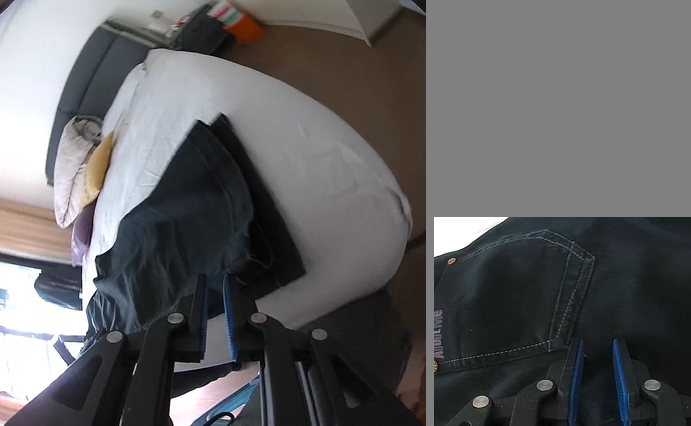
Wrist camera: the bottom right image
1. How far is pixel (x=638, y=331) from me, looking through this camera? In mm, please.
121 millimetres.
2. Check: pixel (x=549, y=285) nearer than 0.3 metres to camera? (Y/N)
Y.
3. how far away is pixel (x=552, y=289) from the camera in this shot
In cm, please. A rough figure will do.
15 centimetres.
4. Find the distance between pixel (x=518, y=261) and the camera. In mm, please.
167 millimetres.
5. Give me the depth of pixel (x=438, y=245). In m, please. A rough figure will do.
0.29 metres.
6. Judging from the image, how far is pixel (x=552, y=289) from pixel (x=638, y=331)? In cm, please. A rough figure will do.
7 centimetres.
